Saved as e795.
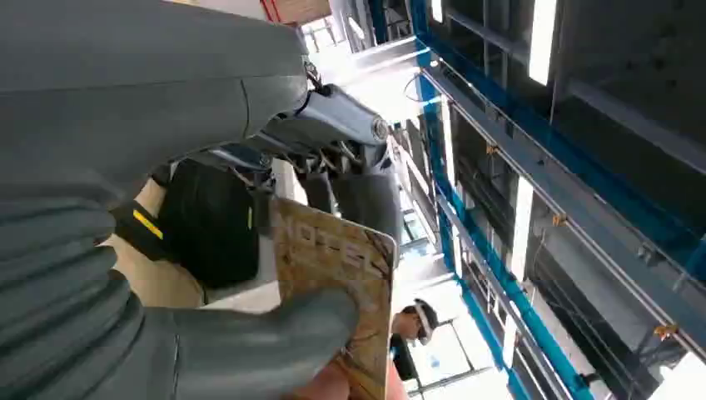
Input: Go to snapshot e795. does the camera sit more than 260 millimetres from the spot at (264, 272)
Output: yep
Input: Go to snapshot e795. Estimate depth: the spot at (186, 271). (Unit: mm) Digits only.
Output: 603
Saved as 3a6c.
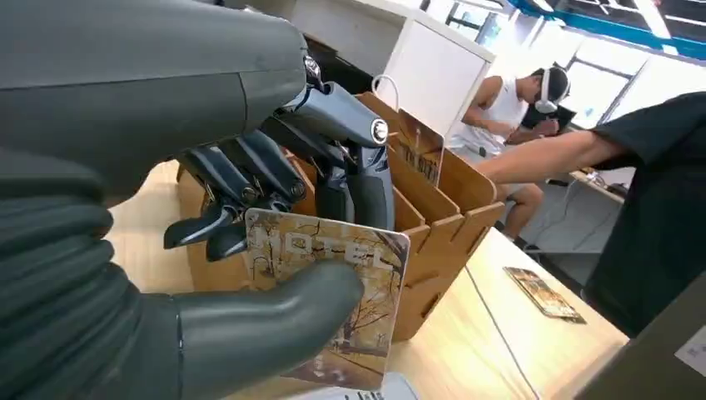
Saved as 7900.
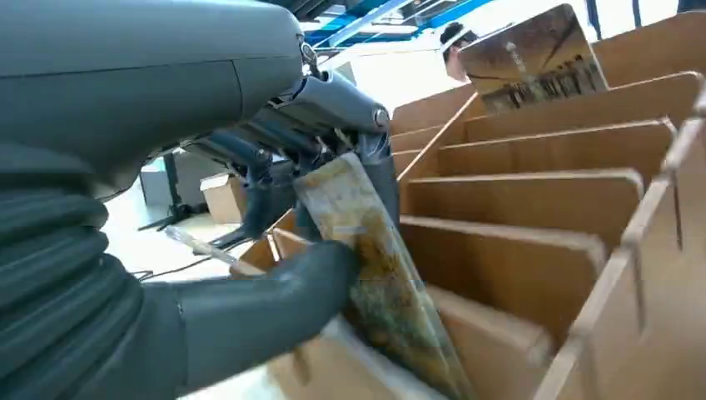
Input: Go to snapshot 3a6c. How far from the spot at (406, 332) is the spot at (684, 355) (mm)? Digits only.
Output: 150
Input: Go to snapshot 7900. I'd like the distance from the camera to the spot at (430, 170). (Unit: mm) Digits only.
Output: 186
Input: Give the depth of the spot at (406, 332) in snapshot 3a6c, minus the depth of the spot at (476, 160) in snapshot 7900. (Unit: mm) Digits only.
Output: 87
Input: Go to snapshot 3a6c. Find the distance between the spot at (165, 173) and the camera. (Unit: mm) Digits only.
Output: 339
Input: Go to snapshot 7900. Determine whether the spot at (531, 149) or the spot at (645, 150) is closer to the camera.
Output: spot at (645, 150)
